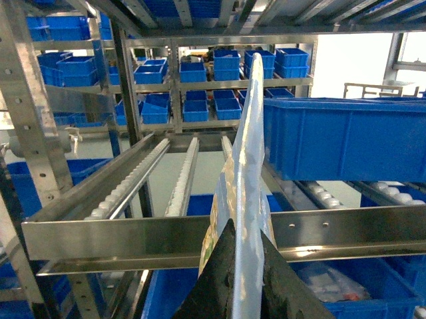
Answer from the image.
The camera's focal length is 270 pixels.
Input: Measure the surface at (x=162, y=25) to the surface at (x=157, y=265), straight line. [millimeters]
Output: approx 1010 mm
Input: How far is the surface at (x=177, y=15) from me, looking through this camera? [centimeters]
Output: Estimated at 102.7 cm.
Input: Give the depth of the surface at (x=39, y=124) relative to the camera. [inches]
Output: Approximately 19.5 in.
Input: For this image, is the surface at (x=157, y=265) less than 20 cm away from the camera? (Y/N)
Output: N.
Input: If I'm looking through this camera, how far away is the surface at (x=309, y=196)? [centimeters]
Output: 61.0 cm or so.
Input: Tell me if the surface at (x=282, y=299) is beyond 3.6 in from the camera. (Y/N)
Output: N.
